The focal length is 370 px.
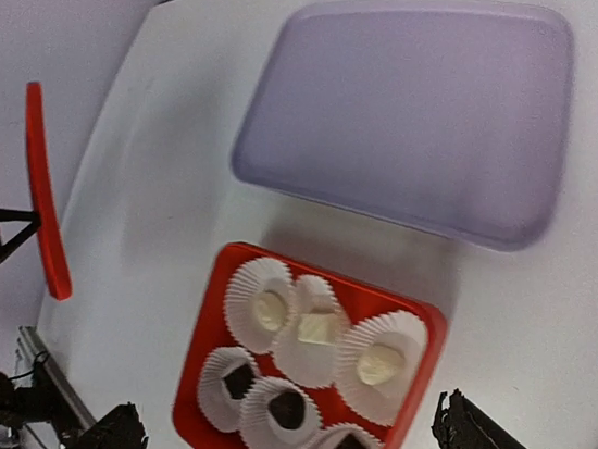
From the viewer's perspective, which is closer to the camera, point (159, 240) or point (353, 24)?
point (353, 24)

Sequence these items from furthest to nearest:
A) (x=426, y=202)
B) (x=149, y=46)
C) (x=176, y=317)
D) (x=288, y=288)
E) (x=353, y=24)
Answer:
(x=149, y=46)
(x=176, y=317)
(x=353, y=24)
(x=288, y=288)
(x=426, y=202)

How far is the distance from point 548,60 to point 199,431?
440mm

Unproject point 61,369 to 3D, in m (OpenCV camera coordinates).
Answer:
(-0.420, 0.252, 0.533)

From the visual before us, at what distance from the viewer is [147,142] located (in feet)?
1.66

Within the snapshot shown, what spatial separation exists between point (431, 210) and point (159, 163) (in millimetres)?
361

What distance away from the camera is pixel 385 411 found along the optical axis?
238mm

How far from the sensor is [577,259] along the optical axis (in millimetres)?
209

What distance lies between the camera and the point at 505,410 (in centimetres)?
21.2

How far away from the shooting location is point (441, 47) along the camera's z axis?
29.5 centimetres

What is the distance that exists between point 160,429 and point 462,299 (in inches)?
14.30

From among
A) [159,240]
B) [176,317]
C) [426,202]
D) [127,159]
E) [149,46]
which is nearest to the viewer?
[426,202]

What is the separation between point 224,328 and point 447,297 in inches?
7.68

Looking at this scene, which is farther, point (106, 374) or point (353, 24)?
point (106, 374)

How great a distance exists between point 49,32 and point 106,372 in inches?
23.20

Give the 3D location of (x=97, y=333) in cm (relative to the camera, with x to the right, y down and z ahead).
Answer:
(-29.9, 15.9, 48.2)

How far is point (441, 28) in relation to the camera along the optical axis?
29.8 cm

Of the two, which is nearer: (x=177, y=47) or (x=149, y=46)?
(x=177, y=47)

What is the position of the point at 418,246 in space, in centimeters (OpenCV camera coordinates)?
(9.1, 1.6, 27.5)

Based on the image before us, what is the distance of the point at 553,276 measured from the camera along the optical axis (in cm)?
21.6

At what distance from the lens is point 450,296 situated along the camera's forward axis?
0.25 m

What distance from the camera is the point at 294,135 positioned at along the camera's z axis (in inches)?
14.17

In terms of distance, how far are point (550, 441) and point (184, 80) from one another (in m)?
0.58
